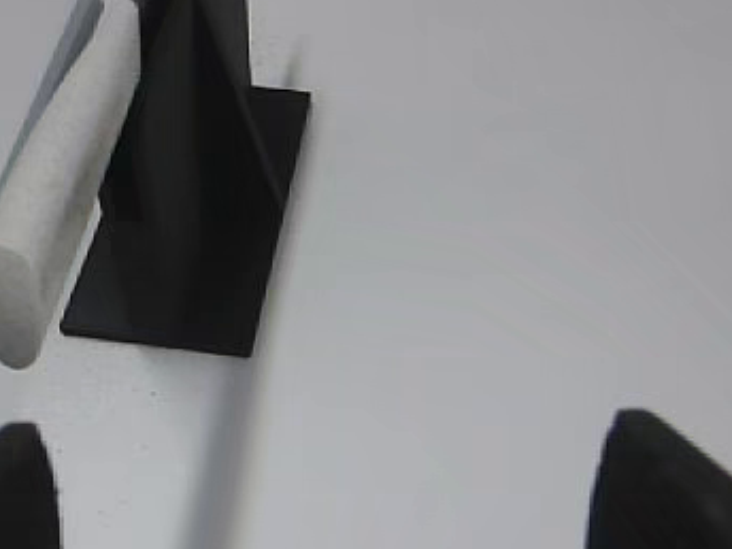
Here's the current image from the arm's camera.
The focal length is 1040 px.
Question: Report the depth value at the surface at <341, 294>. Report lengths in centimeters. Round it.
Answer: 43 centimeters

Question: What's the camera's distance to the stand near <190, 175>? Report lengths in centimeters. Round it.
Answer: 40 centimeters

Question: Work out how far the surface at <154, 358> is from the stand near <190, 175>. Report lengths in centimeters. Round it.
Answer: 7 centimeters

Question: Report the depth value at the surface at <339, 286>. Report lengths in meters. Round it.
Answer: 0.44 meters

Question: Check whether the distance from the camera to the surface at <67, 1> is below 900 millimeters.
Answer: yes

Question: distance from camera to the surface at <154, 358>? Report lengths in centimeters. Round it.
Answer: 41 centimeters

